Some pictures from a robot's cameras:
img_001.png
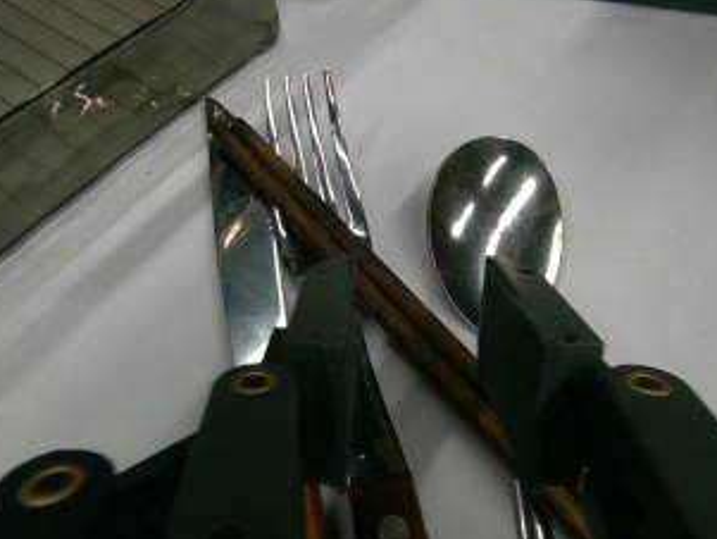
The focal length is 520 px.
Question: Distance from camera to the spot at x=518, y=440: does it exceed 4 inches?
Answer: No

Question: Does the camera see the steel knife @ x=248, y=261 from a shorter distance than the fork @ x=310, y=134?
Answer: Yes

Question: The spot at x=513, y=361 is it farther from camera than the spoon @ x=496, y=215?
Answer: No

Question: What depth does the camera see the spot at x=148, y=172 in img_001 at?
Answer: 5.8 inches

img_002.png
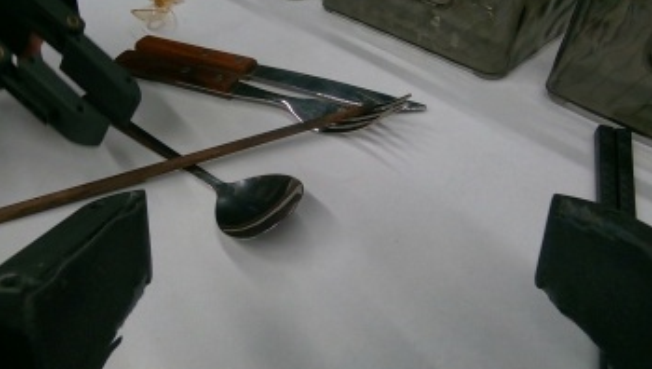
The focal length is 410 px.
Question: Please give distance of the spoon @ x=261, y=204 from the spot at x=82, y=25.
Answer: 4.9 inches

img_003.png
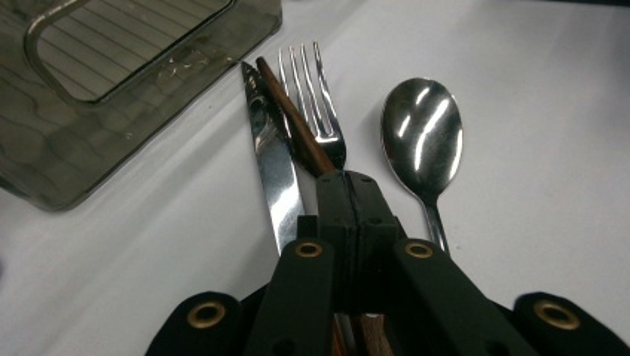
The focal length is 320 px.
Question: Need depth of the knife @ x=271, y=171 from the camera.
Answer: 5.3 inches

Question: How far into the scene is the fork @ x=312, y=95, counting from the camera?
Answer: 6.2 inches

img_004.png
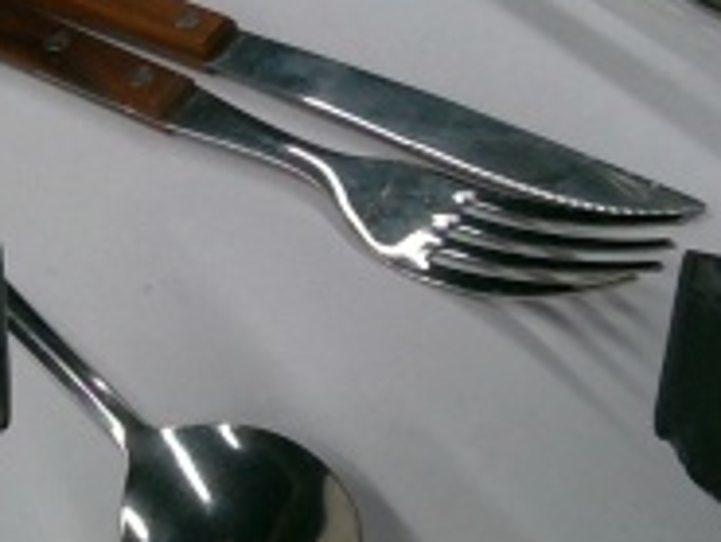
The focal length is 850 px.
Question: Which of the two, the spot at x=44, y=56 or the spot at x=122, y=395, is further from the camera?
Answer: The spot at x=44, y=56

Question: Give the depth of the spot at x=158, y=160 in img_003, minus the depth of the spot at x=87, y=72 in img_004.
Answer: -2.0 inches

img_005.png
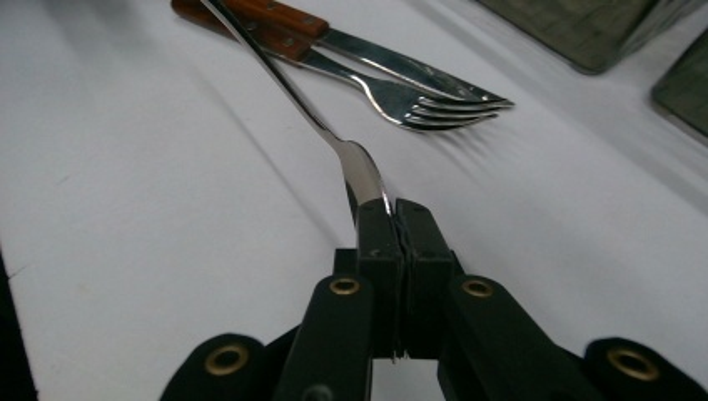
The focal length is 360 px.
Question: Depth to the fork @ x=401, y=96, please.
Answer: 7.0 inches

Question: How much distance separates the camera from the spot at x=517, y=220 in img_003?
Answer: 5.0 inches

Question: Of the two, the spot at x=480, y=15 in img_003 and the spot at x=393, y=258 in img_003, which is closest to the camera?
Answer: The spot at x=393, y=258 in img_003

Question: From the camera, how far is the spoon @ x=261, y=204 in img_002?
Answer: 6.5 inches

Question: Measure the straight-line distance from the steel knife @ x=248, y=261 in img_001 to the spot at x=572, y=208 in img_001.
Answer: 3.6 inches

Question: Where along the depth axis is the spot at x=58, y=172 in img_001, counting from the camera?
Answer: 5.2 inches

